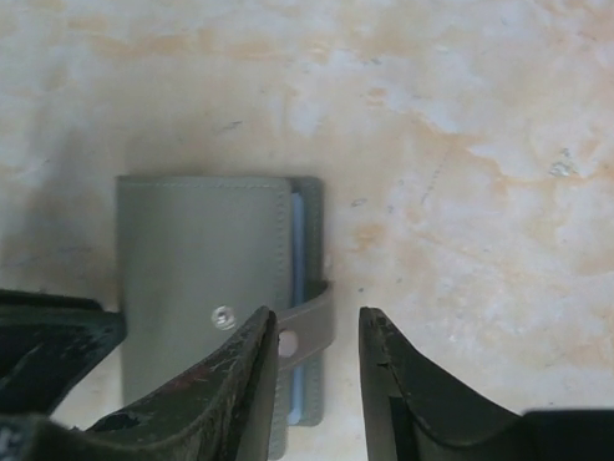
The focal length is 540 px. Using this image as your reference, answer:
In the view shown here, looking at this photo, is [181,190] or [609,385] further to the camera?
[609,385]

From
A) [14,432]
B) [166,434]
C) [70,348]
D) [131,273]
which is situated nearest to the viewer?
[14,432]

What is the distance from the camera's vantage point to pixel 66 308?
19.8 centimetres

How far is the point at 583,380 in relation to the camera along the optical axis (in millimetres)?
228

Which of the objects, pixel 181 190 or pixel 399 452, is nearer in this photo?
pixel 399 452

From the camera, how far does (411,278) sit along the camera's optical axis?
8.90 inches

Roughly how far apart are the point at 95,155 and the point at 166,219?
0.045 m

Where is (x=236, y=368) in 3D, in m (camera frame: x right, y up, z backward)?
(-0.013, -0.025, -0.099)

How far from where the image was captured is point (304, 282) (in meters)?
0.210

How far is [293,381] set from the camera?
0.696ft

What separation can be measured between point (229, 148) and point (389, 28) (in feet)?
0.269

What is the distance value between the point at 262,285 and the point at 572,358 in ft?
0.457

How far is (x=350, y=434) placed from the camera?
23.0 cm

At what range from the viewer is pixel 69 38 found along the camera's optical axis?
0.728ft

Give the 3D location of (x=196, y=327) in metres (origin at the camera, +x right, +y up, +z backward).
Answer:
(-0.042, -0.037, -0.207)

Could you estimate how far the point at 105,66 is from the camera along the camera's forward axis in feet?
0.730

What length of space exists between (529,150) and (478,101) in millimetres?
30

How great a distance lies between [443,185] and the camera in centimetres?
22.4

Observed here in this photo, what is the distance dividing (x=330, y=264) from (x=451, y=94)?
3.42 inches

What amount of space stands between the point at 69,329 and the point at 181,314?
40 millimetres

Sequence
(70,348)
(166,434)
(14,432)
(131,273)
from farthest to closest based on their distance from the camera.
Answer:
1. (131,273)
2. (70,348)
3. (166,434)
4. (14,432)

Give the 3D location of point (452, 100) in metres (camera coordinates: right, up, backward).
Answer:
(0.061, 0.054, -0.221)

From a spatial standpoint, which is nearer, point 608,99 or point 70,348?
point 70,348
